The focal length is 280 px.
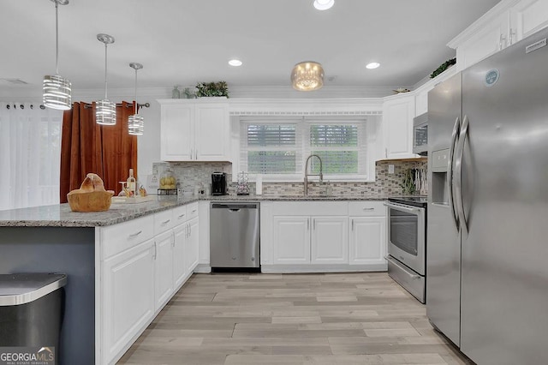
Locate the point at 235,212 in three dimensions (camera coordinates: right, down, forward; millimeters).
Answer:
(-465, 361, 3447)

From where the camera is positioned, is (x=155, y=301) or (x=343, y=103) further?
(x=343, y=103)

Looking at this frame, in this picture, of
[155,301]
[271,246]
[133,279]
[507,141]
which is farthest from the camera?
[271,246]

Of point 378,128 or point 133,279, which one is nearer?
point 133,279

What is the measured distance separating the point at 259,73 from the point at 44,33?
215 cm

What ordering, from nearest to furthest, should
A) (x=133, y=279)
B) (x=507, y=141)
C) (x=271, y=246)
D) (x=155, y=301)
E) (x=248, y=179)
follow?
(x=507, y=141), (x=133, y=279), (x=155, y=301), (x=271, y=246), (x=248, y=179)

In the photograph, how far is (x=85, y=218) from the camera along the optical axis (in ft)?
5.15

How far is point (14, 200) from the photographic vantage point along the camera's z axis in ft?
13.6

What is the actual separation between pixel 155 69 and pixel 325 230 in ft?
9.35

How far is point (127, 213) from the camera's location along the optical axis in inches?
70.4

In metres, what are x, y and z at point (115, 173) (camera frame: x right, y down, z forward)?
(-2.26, -0.13, 4.02)

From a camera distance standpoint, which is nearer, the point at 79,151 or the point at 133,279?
the point at 133,279

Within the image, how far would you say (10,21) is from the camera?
2406mm

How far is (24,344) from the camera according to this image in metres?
1.33

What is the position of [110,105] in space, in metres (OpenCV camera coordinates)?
(-1.43, -0.67, 2.46)

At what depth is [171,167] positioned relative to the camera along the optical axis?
4137 mm

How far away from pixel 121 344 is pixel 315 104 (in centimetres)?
328

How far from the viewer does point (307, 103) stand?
3812 mm

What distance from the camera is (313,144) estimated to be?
4172mm

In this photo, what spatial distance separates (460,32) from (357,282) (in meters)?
2.66

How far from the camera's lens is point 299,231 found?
11.3 feet

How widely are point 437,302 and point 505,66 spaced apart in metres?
1.57

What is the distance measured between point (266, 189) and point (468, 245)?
8.99ft
